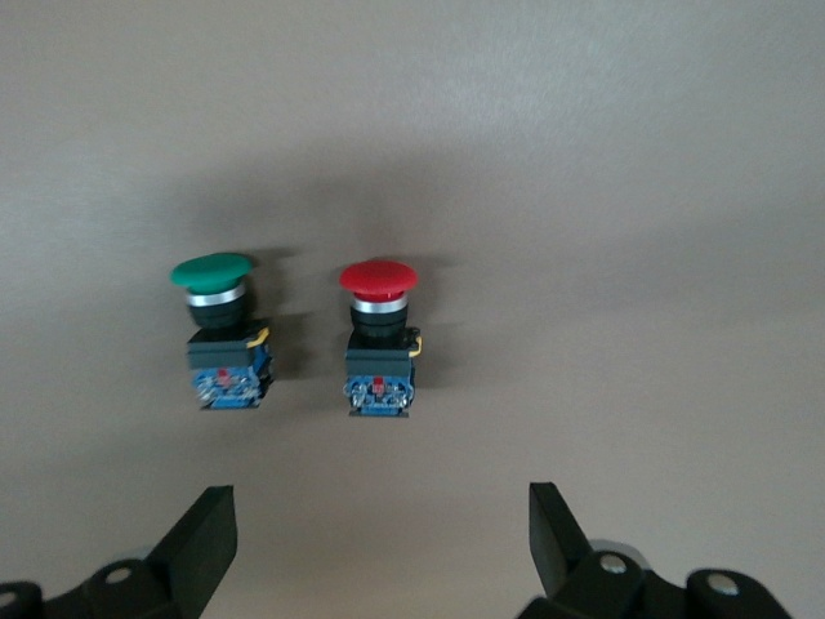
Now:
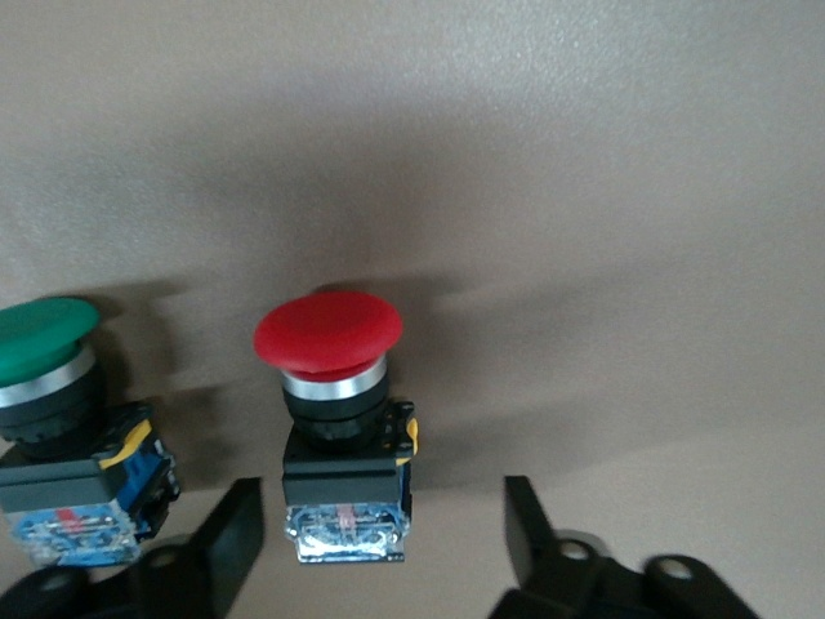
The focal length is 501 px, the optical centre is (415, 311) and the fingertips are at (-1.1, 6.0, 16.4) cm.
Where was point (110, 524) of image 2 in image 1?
[246, 381]
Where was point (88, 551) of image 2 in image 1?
[230, 397]
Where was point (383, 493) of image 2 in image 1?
[400, 372]
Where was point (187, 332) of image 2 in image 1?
[293, 279]
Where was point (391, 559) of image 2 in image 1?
[401, 414]
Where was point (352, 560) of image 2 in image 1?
[380, 414]
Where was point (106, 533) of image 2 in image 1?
[242, 386]
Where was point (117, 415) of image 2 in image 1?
[250, 324]
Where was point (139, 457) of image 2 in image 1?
[260, 349]
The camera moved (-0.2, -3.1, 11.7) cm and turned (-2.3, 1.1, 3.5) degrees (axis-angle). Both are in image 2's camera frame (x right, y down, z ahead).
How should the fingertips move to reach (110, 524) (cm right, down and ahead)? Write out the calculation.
Same point in image 1: (246, 381)
Lens distortion: small
Corrected for the turn = (246, 381) rotated by (2.3, -1.1, -3.5) degrees = (240, 371)
Shift in y = 371 − 524 = -153 px
Pixels from centre = 371 − 311 = 60 px
Depth = (focal length × move down − pixels from centre × move ahead) ÷ shift = (501 × (-3.1) − 60 × 11.7) ÷ (-153) = (-1553.1 − 702) ÷ (-153) = -2255.1 ÷ (-153) = 14.7 cm
Right of the camera ≈ -9.1 cm
Down from the camera ≈ 6.3 cm
Offset = (right, down, depth) − fingertips = (-9.1, 6.3, 14.7) − (-1.1, 6.0, 16.4) = (-8.0, 0.3, -1.7) cm
Between the fingers? no
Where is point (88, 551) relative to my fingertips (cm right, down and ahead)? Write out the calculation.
Same point in image 1: (230, 397)
Lens distortion: small
Corrected for the turn = (230, 397) rotated by (2.3, -1.1, -3.5) degrees = (225, 388)
Shift in y = 388 − 551 = -163 px
Pixels from centre = 388 − 311 = 77 px
Depth = (focal length × move down − pixels from centre × move ahead) ÷ shift = (501 × (-3.1) − 77 × 11.7) ÷ (-163) = (-1553.1 − 900.9) ÷ (-163) = -2454 ÷ (-163) = 15.1 cm
Right of the camera ≈ -10.0 cm
Down from the camera ≈ 7.3 cm
Offset = (right, down, depth) − fingertips = (-10.0, 7.3, 15.1) − (-1.1, 6.0, 16.4) = (-8.9, 1.3, -1.3) cm
Between the fingers? no
